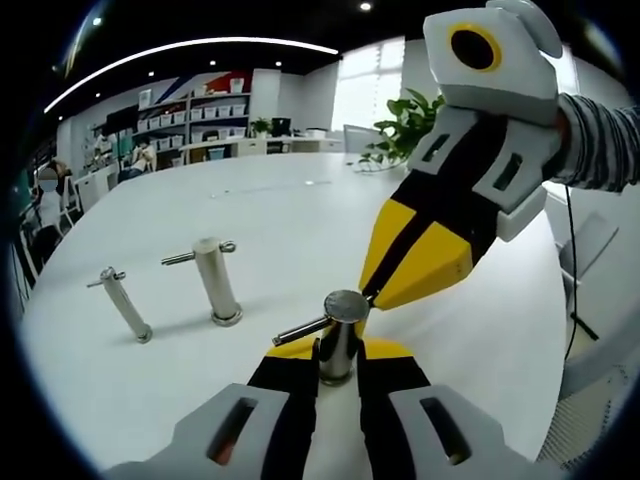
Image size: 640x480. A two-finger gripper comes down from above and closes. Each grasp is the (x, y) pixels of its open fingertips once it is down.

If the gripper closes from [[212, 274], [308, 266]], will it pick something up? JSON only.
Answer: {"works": false, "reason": "finger_hits_object"}

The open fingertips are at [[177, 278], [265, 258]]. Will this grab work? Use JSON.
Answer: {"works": false, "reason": "slips"}

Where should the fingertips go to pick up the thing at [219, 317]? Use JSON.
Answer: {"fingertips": [[185, 269], [241, 304]]}

